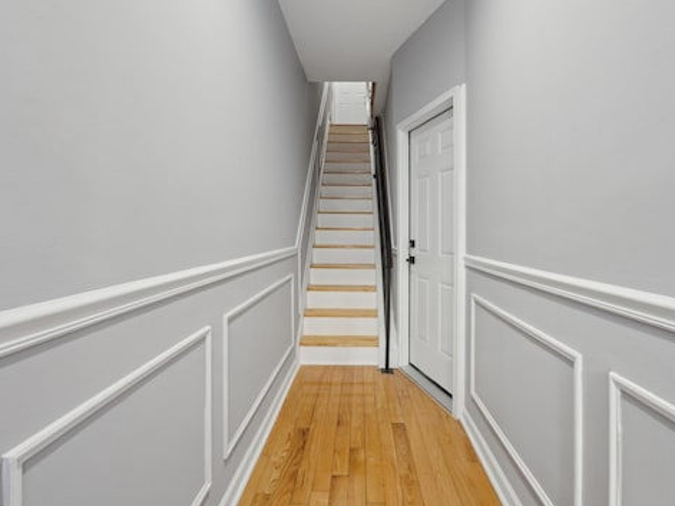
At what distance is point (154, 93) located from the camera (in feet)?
3.35

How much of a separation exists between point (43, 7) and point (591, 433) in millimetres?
1498

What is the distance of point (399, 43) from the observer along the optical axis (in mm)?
2996

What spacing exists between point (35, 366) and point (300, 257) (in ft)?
8.54

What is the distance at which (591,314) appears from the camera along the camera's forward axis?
101 cm

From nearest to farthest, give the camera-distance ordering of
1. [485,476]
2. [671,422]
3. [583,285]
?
[671,422] → [583,285] → [485,476]

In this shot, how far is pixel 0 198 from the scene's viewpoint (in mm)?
606

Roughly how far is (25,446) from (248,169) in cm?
136

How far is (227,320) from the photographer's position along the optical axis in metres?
1.55

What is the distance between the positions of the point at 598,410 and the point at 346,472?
118cm

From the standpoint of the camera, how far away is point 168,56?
109 cm

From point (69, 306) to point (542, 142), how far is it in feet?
4.46

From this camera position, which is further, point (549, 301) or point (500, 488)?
point (500, 488)

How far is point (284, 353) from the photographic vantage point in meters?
2.64

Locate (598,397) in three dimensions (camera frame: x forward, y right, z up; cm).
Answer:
(100, 67, -37)

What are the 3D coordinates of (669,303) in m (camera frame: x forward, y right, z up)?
(0.72, 0.64, -0.09)

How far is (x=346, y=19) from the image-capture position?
2.67m

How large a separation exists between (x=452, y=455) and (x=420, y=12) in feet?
8.60

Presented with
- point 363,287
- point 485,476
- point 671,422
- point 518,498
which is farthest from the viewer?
point 363,287

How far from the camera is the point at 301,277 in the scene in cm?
335

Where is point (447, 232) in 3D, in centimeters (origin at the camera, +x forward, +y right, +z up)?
(249, 71, 13)

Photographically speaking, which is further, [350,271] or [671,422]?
[350,271]

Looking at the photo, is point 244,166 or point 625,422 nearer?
point 625,422
